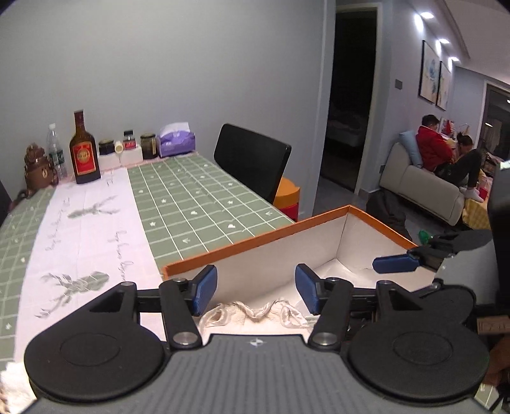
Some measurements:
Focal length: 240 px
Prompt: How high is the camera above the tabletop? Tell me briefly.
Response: It's 282 mm up.

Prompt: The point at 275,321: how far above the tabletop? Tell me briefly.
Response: It's 25 mm up.

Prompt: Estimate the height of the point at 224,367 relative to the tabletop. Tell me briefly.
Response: It's 224 mm up.

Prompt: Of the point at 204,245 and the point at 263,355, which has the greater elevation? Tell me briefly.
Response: The point at 263,355 is higher.

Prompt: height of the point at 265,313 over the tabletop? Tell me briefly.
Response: It's 30 mm up.

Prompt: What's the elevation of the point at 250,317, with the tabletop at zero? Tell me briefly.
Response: It's 27 mm up.

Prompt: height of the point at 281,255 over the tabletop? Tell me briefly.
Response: Its height is 70 mm.

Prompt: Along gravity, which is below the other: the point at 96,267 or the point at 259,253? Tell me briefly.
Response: It's the point at 96,267.

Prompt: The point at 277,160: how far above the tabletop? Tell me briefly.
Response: It's 85 mm up.

